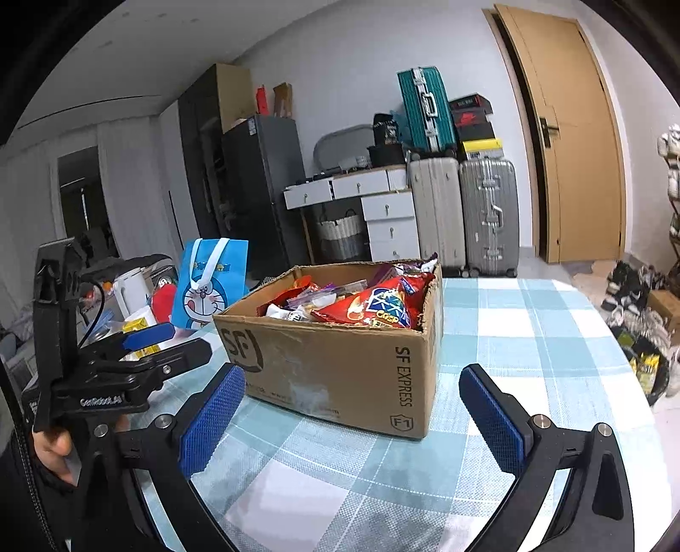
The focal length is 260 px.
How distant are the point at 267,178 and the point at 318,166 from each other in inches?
25.95

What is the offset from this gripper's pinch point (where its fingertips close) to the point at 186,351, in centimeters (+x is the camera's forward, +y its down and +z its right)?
(3.6, 0.7, -12.6)

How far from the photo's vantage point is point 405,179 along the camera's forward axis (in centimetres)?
198.0

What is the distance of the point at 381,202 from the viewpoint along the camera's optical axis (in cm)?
207.6

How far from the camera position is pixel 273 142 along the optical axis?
239.8cm

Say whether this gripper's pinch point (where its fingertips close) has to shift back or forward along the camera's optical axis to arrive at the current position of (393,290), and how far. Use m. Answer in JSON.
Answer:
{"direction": "forward", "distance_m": 0.081}

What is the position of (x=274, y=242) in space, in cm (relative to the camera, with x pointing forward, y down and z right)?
(260.0, -54.0, -80.8)

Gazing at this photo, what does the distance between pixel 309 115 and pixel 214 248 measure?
2.839m

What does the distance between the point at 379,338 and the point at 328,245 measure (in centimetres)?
236.0

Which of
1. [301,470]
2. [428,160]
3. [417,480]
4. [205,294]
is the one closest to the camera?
[417,480]

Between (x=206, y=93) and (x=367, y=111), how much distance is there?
2.306 meters

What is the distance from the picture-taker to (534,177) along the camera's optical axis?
2.088 metres

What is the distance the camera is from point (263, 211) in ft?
8.338

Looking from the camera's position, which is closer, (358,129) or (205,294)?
(205,294)

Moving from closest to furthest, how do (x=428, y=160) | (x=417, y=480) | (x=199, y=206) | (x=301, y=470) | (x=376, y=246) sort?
(x=417, y=480)
(x=301, y=470)
(x=428, y=160)
(x=376, y=246)
(x=199, y=206)

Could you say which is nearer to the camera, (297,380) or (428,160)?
(297,380)

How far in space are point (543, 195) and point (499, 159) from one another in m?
0.895

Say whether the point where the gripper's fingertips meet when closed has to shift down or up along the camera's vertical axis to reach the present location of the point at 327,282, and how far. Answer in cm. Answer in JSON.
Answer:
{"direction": "up", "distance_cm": 5.3}

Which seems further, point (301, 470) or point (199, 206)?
point (199, 206)

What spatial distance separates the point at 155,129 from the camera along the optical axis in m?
2.978

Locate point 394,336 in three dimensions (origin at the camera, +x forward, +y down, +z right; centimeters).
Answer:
(16.8, 2.7, 2.7)

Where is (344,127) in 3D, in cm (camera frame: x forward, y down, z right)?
(254.3, -190.1, -9.4)

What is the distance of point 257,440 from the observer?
0.231m

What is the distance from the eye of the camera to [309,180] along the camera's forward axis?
2282 mm

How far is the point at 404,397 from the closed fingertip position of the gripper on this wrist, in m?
0.082

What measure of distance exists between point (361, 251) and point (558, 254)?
6.834 feet

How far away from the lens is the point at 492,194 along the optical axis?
1703mm
